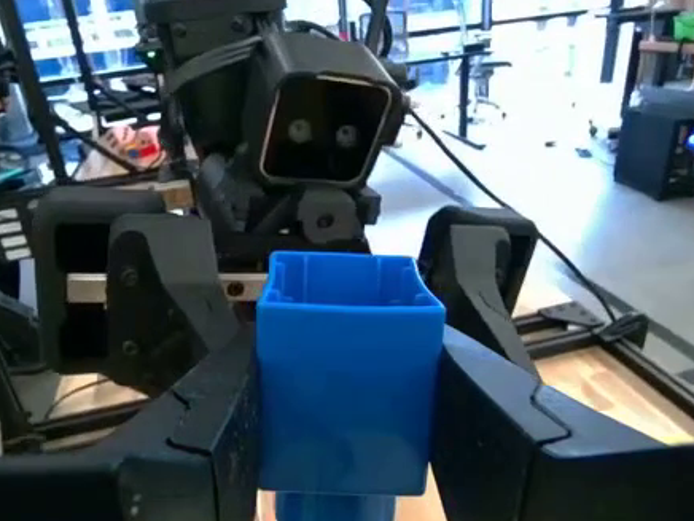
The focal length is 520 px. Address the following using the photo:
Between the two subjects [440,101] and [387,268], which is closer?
[387,268]

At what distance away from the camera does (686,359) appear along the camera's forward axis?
2015 mm

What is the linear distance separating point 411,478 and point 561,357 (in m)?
0.665

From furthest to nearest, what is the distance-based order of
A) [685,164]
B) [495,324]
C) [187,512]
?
[685,164] > [495,324] > [187,512]

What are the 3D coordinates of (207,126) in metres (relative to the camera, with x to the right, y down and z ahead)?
(-0.064, -0.061, 0.232)

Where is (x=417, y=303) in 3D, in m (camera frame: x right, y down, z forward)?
(0.013, 0.008, 0.096)

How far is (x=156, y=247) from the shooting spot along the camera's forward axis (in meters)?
0.144

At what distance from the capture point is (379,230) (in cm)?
318.5

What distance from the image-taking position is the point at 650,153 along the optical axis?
11.031 ft

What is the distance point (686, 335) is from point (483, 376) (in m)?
2.438

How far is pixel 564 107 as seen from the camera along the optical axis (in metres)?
4.809

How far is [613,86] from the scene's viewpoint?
14.708 ft

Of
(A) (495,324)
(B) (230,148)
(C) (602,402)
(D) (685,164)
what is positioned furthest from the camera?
(D) (685,164)

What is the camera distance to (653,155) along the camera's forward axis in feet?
10.997

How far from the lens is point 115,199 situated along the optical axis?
0.153 metres

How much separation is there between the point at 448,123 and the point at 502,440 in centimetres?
513.0

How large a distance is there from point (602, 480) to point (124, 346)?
140 millimetres

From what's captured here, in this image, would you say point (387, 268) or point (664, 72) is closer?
point (387, 268)

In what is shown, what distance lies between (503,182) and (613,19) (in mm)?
1615

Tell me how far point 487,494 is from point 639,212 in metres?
3.605

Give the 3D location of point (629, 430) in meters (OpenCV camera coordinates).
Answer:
(0.035, 0.021, 0.067)

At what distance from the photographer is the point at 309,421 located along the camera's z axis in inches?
3.54
